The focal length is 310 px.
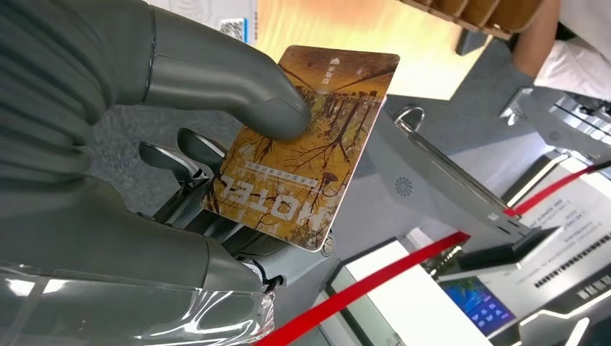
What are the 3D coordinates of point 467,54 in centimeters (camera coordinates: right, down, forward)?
(26.8, -20.1, 50.4)

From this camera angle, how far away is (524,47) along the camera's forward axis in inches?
31.98

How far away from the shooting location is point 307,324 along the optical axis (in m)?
0.87

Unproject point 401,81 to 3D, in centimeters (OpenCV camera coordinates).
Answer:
(14.4, -14.1, 45.9)

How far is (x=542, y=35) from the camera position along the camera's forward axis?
77.9 centimetres

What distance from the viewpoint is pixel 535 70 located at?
0.84 m

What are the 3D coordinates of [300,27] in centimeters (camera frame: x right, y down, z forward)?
(-0.4, -14.3, 29.7)

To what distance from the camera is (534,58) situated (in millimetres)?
819

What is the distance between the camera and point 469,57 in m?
0.52

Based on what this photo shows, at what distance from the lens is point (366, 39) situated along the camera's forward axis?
35.5 cm

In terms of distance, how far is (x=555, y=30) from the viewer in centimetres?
77.9

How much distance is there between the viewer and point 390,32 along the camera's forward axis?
372 millimetres
